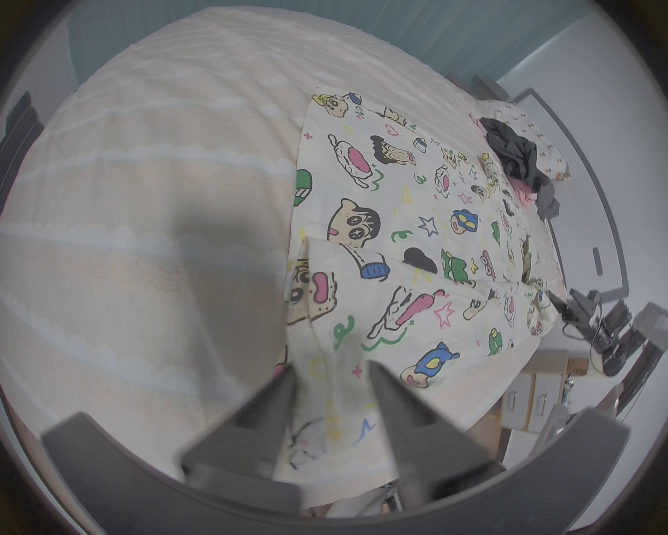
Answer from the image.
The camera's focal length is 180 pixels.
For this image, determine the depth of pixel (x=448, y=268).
Pixel (x=448, y=268) has a depth from the camera of 16.1 centimetres.
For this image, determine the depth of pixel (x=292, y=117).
Pixel (x=292, y=117) has a depth from the camera of 14.5 centimetres.
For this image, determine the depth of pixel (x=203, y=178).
Pixel (x=203, y=178) has a depth from the camera of 10.6 centimetres.
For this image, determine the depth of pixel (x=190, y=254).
Pixel (x=190, y=254) has a depth from the camera of 9.3 centimetres.
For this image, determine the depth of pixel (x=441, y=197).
Pixel (x=441, y=197) has a depth from the camera of 19.7 centimetres.
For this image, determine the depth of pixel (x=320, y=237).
Pixel (x=320, y=237) has a depth from the camera of 11.9 centimetres.
